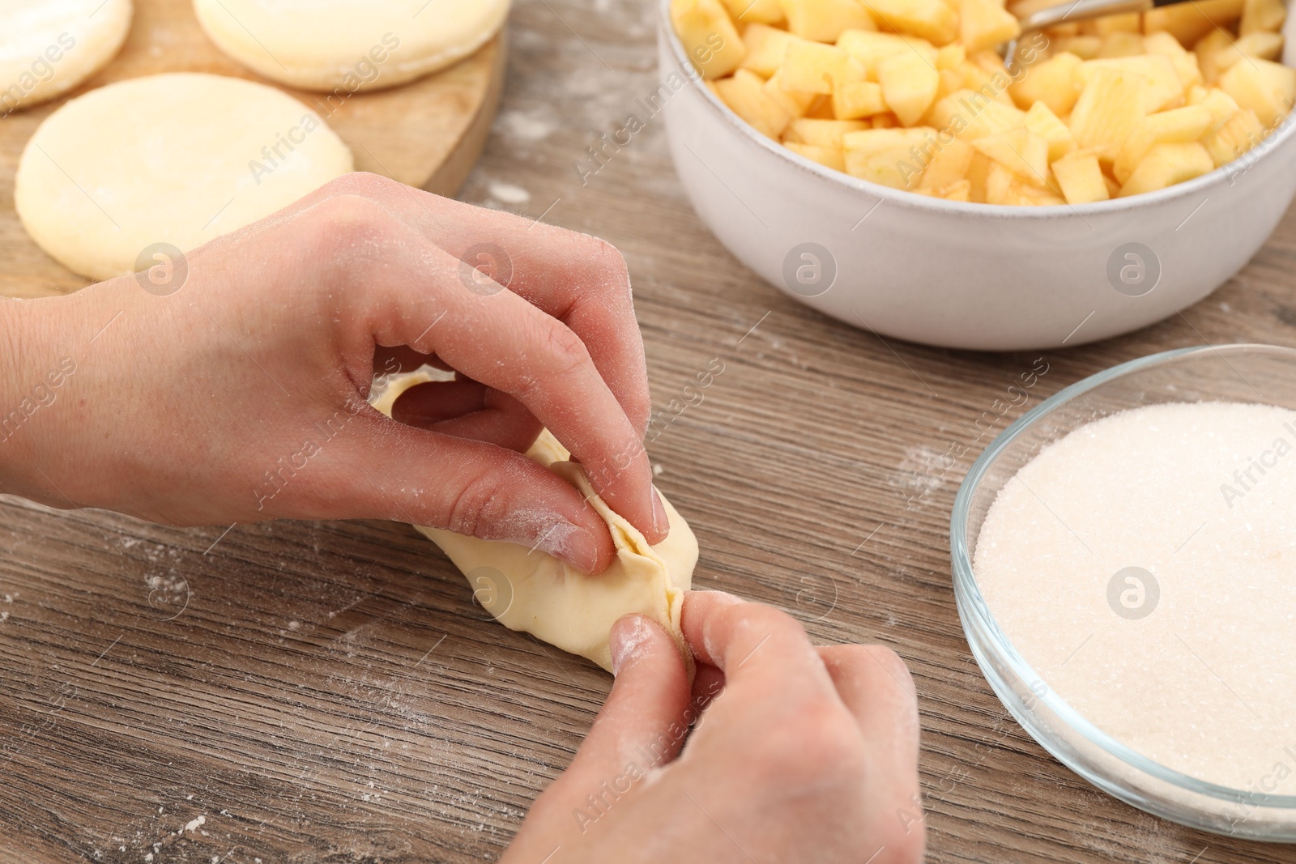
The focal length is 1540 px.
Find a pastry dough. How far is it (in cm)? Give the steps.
Pixel: (168, 166)
Opposite edges: (14, 200), (334, 132)
Size in pixels = √((334 - 14)² + (200 - 132)²) = 327 px
Physical size ≈ 9.2 cm
Distance = focal length × physical size / size in pixels = 1540 × 9.2 / 327 = 43.3 cm
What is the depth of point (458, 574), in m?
0.361
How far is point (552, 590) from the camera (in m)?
0.347
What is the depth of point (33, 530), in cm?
36.8
